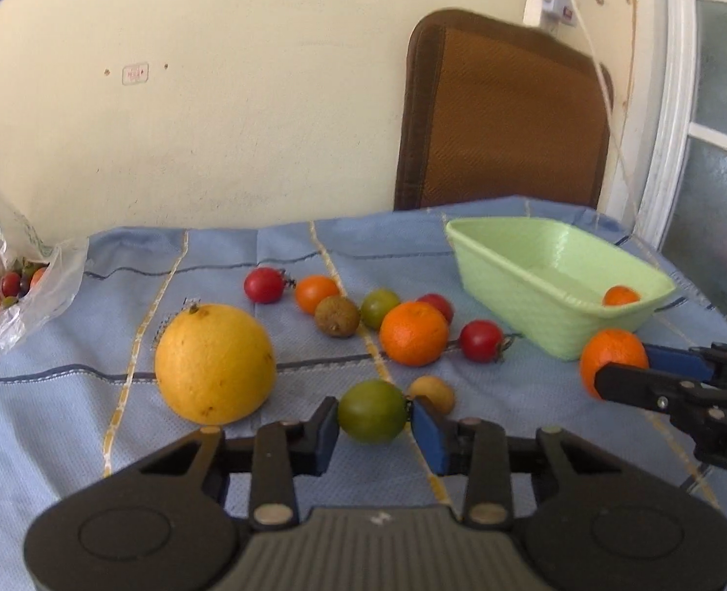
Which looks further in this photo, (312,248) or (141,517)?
(312,248)

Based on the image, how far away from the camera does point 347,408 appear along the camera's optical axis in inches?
5.60

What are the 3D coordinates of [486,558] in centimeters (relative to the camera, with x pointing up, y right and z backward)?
(-4.1, 1.9, -4.4)

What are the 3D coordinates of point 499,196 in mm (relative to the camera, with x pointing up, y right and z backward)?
(147, 196, -491)

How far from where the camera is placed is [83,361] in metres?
0.190

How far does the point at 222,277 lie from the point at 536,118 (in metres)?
0.463

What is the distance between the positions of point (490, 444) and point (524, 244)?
12.83 inches

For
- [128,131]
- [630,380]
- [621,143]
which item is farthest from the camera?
[621,143]

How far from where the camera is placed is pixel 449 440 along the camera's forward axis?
10.1 cm

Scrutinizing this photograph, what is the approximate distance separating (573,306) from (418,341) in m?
0.099

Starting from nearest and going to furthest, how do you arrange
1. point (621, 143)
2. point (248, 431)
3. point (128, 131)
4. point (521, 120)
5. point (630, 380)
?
point (630, 380)
point (248, 431)
point (128, 131)
point (521, 120)
point (621, 143)

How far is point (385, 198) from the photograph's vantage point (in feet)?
1.555

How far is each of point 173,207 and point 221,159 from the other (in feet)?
0.280

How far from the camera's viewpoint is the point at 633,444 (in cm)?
15.9

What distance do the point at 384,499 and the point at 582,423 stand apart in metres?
0.127

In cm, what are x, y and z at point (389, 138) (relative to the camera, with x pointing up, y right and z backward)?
(20.0, 3.1, -43.4)

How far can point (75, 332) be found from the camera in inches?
8.60

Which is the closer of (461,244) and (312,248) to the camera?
(461,244)

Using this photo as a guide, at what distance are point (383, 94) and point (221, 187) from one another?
22.8 cm

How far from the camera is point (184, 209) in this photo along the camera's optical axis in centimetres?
41.0

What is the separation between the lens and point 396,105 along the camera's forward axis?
1.356 feet

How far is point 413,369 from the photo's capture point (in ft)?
0.717

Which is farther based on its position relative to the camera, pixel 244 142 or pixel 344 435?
pixel 244 142
